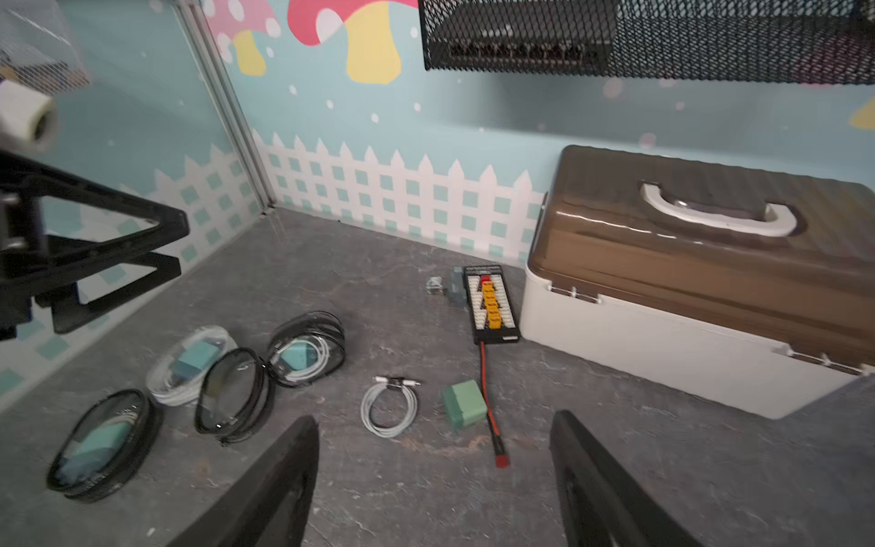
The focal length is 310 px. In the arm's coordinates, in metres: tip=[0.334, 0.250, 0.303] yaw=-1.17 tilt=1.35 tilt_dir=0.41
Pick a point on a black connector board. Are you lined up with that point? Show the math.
Black connector board: pixel (493, 316)
Where the gripper would land, going straight down: below the picture
Error right in the picture ≈ 0.084 m
Error up in the picture ≈ 0.272 m
Picture right, in the arm's axes = (cos(yaw), sin(yaw)) = (cos(-1.17), sin(-1.17)) = (0.390, -0.921)
Picture up, in the arm's axes = (-sin(yaw), cos(yaw)) = (0.921, 0.390)
Move = error right × picture right + error up × picture up = 0.084 × (0.390, -0.921) + 0.272 × (0.921, 0.390) = (0.283, 0.029) m
Target = tip + move = (0.334, 0.250) + (0.283, 0.029) = (0.617, 0.279) m
Distance to move = √(0.283² + 0.029²) = 0.284 m
Lined up (within 0.02 m)? 0.284 ≥ 0.02, so no
